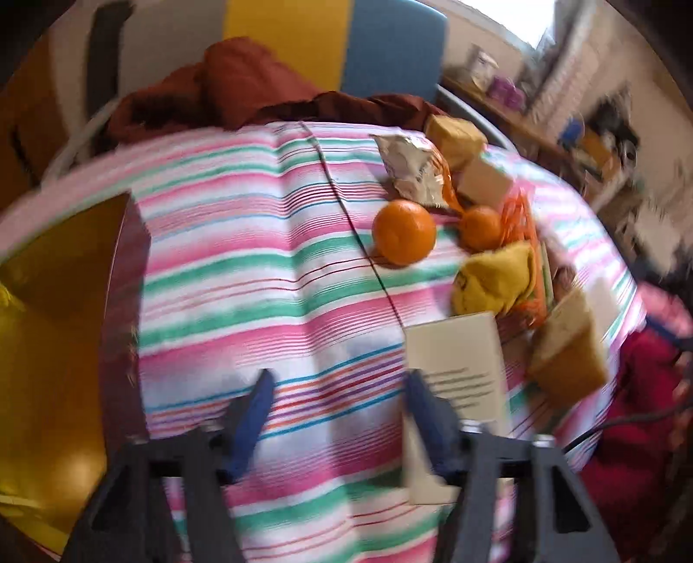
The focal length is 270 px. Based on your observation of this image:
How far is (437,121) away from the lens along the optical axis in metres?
0.273

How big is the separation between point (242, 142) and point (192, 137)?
85 millimetres

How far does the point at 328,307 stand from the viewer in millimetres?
191

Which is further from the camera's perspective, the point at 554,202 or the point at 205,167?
the point at 554,202

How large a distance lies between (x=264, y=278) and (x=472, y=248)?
0.677 feet

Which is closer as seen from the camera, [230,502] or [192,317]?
[230,502]

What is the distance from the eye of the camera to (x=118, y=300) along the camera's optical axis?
12.3 cm

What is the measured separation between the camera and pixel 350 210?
24.1cm

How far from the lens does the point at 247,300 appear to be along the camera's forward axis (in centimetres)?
18.1

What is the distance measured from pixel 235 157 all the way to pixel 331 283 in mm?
199

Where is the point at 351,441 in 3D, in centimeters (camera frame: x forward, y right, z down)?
(14.9, 0.7, 8.7)

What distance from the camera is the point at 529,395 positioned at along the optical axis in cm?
18.3

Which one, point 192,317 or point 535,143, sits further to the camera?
point 535,143

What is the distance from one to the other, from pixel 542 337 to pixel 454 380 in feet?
0.429

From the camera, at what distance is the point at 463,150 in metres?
0.276

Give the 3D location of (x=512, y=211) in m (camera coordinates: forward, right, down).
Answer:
(0.211, 0.168, -0.088)

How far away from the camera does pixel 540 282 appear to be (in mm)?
179

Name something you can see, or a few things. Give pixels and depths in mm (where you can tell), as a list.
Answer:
- striped tablecloth (260, 269): 195 mm
- cream carton (455, 368): 128 mm
- gold-lined box (56, 312)
- tan sponge (568, 347): 149 mm
- yellow sock (494, 277): 172 mm
